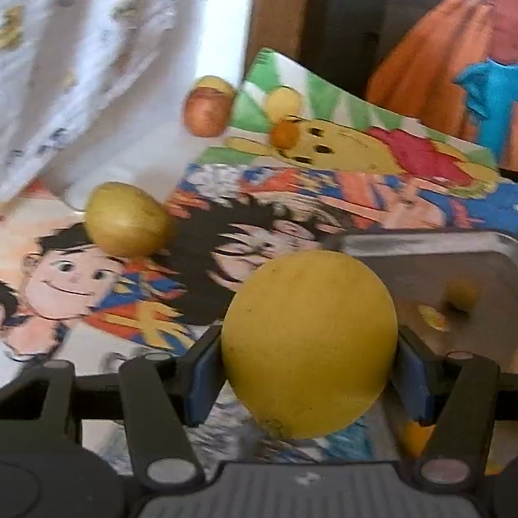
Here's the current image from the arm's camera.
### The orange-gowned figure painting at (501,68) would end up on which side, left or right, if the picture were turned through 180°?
left

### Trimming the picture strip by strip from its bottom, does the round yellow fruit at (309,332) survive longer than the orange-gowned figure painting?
no

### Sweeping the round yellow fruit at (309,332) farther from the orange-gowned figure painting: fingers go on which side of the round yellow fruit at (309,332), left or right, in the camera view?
right

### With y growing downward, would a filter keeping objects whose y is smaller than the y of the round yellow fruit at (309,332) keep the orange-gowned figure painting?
yes

